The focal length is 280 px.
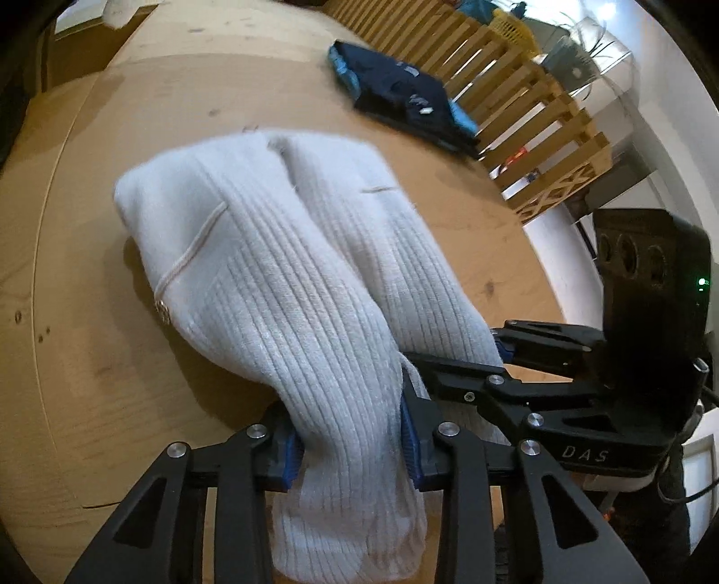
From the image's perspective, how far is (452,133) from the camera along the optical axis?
36.6 cm

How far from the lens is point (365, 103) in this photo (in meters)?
0.31

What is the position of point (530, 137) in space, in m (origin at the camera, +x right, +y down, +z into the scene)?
(0.365, -0.347, 0.418)

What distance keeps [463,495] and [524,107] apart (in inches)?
25.88

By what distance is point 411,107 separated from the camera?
13.18 inches

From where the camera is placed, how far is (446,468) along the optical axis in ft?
0.21

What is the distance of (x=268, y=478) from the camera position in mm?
64

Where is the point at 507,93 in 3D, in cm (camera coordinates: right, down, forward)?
(32.7, -45.3, 40.2)

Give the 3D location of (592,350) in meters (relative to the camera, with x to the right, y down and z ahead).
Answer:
(0.120, 0.024, 0.101)

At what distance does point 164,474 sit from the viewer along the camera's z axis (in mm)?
51

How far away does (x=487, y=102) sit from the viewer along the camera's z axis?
44.6 centimetres

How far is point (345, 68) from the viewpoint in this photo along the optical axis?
31.6cm

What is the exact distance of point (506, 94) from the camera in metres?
0.41

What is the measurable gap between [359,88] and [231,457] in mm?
426

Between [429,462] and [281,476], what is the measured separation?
0.135ft
